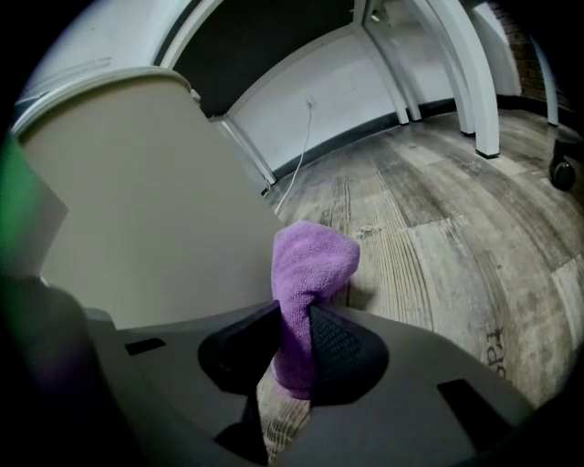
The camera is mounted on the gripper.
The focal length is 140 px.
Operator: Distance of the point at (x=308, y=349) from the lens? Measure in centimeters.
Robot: I'd say 8.8 centimeters.
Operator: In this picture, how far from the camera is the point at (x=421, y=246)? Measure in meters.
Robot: About 0.163 meters.
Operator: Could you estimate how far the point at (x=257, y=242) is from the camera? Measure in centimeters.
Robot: About 17.9 centimeters.
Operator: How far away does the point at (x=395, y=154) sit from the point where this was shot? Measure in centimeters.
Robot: 39.3 centimeters, roughly.
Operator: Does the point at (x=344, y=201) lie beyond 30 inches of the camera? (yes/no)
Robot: No.
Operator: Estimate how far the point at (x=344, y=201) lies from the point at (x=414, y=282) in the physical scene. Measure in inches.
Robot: It's about 10.7 inches.
